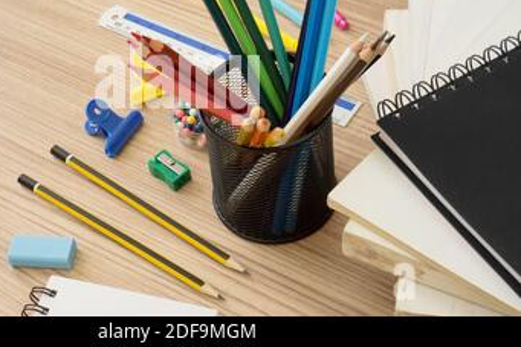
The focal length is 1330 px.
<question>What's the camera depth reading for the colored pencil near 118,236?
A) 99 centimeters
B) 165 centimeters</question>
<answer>A) 99 centimeters</answer>
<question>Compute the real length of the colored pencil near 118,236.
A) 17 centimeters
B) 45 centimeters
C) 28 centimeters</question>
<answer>A) 17 centimeters</answer>
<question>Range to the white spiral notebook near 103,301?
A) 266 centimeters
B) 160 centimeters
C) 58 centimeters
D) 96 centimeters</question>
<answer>D) 96 centimeters</answer>
